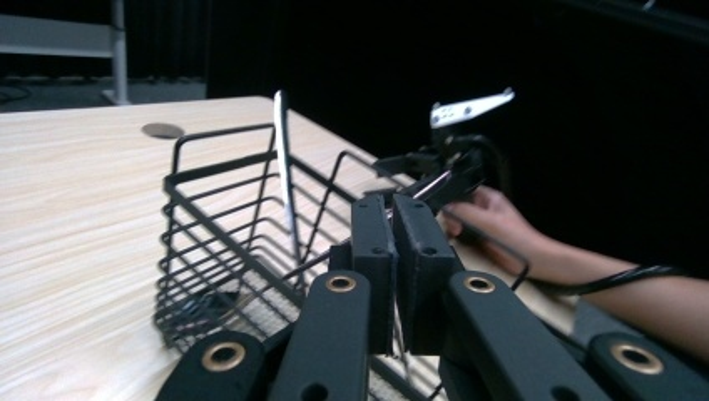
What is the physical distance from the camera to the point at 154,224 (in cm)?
32.5

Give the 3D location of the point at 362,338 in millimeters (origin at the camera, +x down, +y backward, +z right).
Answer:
(21, -56, 1)

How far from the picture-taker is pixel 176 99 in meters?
2.20

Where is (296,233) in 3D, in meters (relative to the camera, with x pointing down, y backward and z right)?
(0.020, -0.220, -0.035)

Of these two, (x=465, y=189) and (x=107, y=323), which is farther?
(x=465, y=189)

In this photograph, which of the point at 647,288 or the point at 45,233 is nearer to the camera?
the point at 45,233

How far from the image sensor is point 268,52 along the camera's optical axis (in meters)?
1.61

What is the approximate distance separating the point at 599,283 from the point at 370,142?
1254mm

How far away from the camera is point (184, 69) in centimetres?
239.1

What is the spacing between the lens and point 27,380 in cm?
19.7

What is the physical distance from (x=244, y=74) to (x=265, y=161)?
1549 millimetres

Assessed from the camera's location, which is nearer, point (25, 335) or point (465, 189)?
point (25, 335)

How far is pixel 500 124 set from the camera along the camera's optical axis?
4.009ft

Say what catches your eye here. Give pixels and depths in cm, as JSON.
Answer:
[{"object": "thin utensil handle", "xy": [435, 184], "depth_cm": 37.1}]

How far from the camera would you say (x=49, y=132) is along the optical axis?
0.39 meters

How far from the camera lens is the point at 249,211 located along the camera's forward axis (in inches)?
15.01

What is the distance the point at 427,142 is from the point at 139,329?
1273 millimetres

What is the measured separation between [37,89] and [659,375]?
248.1 centimetres
